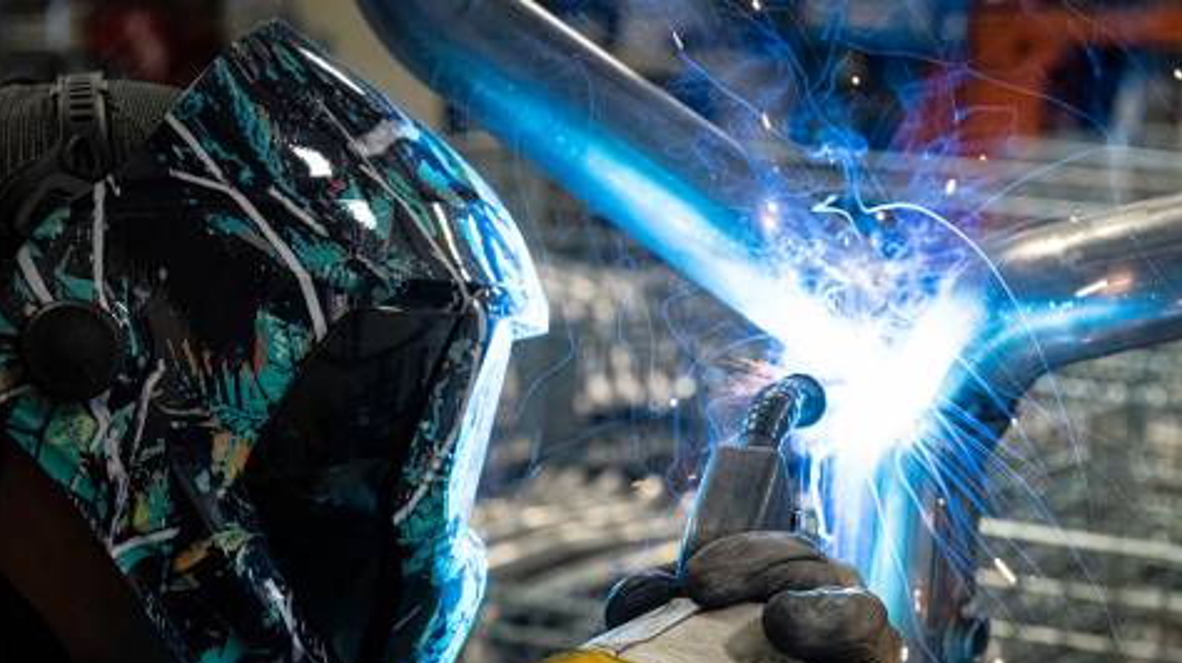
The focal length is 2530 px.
(1) Given 300 centimeters, is the helmet adjustment knob at 71,350 nearer the camera than that? (yes/no)
Solution: Yes
(2) I'd like the distance from the camera to the point at 223,639. Tell me briefly.
Solution: 112.0 centimeters from the camera.
(3) Distance of the point at 1001,302 from the lens? Tell me briefly.
Solution: Estimated at 110.2 centimeters.
(4) what is distance of the point at 864,262 to the camera
Tell me briefly.
Solution: Roughly 118.5 centimeters from the viewpoint.
(5) Need depth of the point at 769,198 from the camera. Tell me briefly.
Solution: Looks like 117.2 centimeters.
(6) How far do you reckon the point at 1001,302 is from the point at 864,262? Tell me briefly.
Solution: 10.3 centimeters or so.
(7) How far is it from the helmet adjustment knob at 71,350 over to the point at 223,639? Tell me briefly.
Solution: 14.8 centimeters
